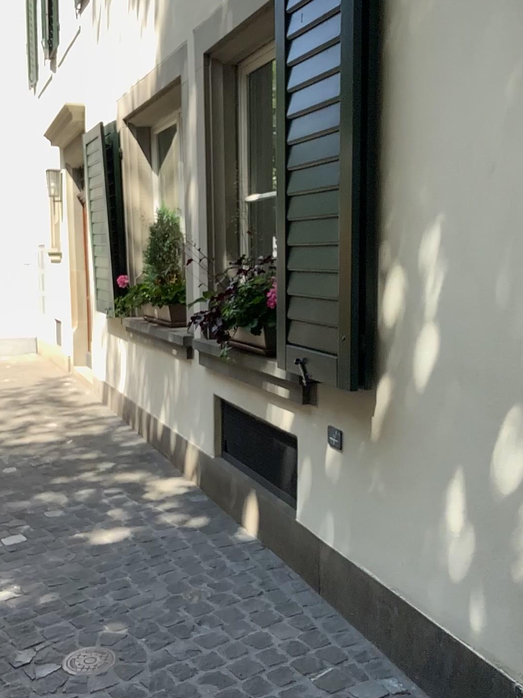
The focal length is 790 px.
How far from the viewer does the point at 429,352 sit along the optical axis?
2397mm

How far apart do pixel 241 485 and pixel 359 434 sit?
1437 mm

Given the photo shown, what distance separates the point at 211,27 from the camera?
401 cm

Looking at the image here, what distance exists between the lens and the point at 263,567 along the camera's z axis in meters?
3.46

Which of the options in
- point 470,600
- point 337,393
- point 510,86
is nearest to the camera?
point 510,86

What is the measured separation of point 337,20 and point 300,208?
65cm

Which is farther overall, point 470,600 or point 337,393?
point 337,393

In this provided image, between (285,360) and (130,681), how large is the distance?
1365 mm

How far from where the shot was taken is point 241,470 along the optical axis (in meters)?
4.13

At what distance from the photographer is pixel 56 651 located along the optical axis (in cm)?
279

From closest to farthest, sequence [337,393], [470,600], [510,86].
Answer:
[510,86], [470,600], [337,393]

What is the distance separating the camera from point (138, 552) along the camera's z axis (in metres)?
3.67

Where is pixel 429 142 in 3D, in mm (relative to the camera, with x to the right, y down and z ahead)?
(498, -612, 2340)

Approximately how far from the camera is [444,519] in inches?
93.2

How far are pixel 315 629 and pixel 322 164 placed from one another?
1673 mm

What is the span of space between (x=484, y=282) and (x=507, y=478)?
0.52 m

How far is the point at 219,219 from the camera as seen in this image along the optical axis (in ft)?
14.3

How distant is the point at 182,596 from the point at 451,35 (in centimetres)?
228

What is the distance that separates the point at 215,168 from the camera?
4.32m

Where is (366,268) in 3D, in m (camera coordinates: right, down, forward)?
(0.36, -0.27, 2.68)

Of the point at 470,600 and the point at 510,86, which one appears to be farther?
the point at 470,600

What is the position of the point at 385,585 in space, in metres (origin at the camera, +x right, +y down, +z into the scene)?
(0.42, 0.81, 2.71)
